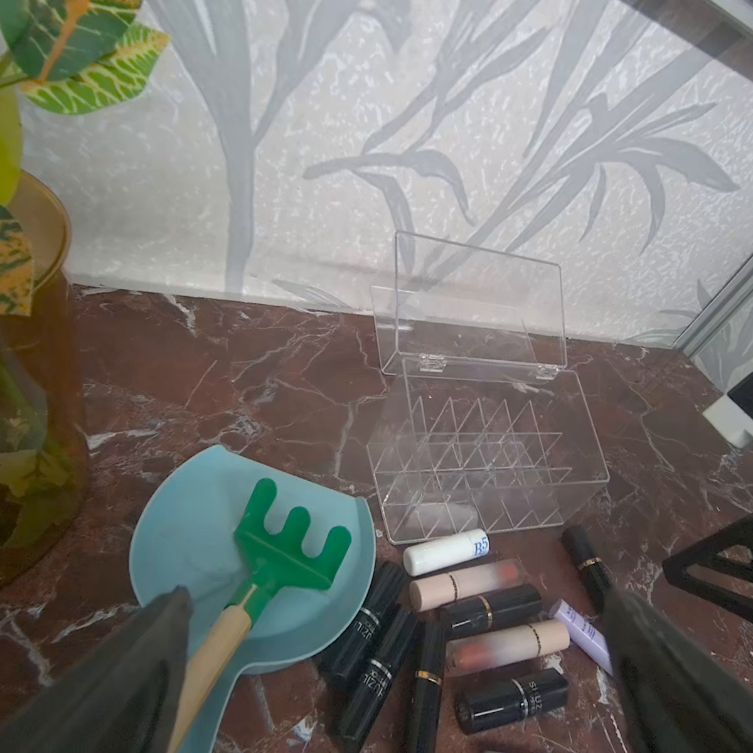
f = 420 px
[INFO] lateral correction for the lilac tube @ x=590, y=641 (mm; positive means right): 143
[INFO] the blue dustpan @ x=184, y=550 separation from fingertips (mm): 222
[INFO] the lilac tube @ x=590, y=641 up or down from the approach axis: down
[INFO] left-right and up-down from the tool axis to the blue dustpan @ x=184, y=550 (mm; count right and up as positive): (-132, -125)
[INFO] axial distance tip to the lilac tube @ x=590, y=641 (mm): 128
